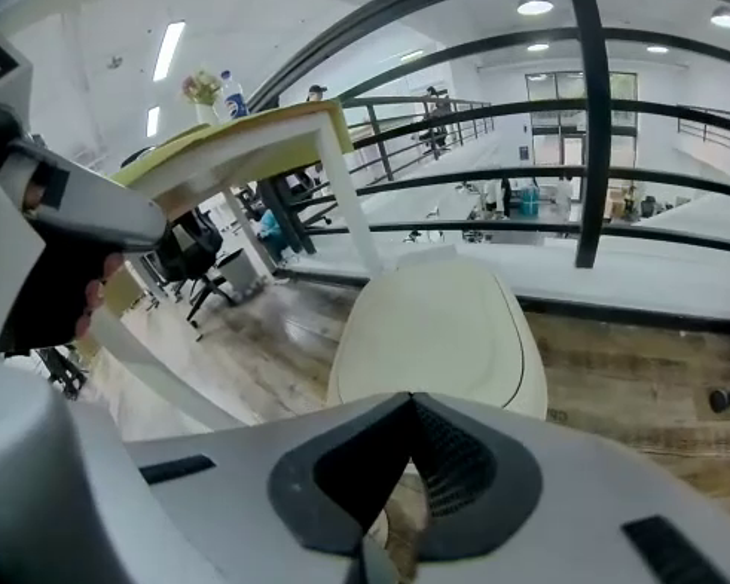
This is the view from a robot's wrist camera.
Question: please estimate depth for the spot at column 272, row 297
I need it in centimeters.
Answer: The spot at column 272, row 297 appears at a camera distance of 140.6 cm.

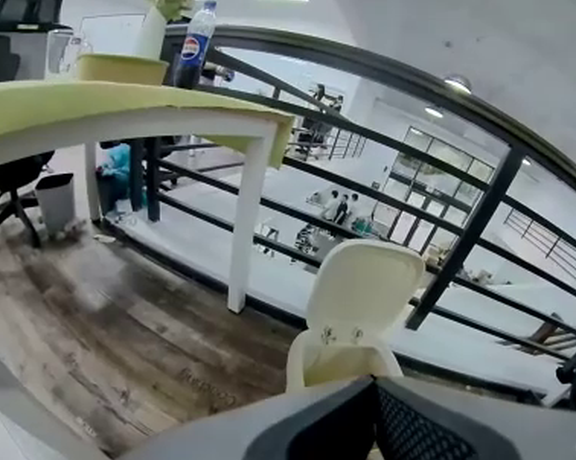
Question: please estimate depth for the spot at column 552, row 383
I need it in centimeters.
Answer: The spot at column 552, row 383 appears at a camera distance of 51.4 cm.

